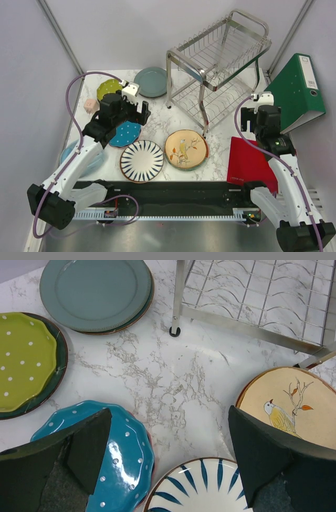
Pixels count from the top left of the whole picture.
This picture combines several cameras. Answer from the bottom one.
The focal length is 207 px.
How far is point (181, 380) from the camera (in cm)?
40.1
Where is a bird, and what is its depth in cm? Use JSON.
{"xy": [277, 417], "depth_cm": 36.0}
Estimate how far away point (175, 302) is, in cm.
32.6
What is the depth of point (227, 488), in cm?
31.3
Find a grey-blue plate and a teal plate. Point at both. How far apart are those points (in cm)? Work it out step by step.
Grey-blue plate: at (94, 291), depth ≈ 42.4 cm
Teal plate: at (123, 459), depth ≈ 33.6 cm
Offset across the image ≈ 32.7 cm
Depth offset = 42.4 − 33.6 = 8.8 cm
Straight-line distance = √(offset across the image² + depth offset²) = √(32.7² + 8.8²) = 33.9 cm
